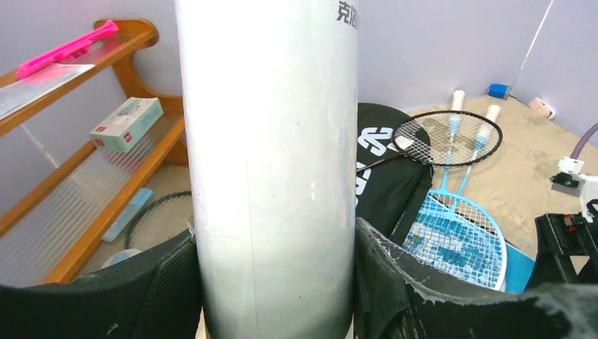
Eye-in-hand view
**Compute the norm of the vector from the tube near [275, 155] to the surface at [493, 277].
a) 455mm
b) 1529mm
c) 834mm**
a

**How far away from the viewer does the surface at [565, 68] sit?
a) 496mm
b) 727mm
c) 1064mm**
b

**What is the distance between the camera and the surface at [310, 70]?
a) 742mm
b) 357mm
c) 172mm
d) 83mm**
d

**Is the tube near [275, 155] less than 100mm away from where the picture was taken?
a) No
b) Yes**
b

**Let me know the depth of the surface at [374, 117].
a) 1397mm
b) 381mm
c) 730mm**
c

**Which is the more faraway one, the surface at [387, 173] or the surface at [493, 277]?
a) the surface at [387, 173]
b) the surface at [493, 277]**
a

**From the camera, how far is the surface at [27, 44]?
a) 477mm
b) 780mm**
a

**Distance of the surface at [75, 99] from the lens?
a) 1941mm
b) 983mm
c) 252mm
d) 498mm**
d

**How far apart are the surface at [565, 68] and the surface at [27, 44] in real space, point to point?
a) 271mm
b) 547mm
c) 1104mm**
c

